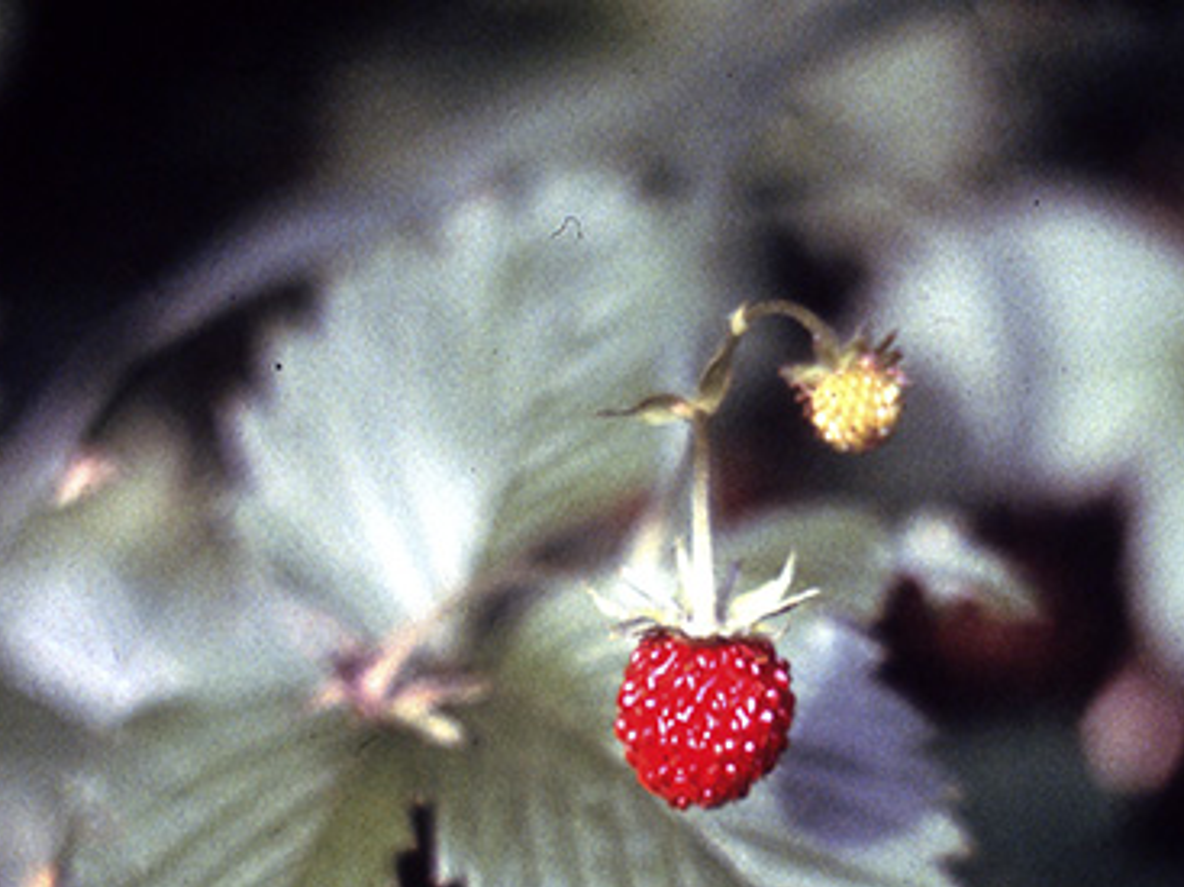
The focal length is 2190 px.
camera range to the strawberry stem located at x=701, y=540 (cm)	13.9
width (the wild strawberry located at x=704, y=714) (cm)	1.2
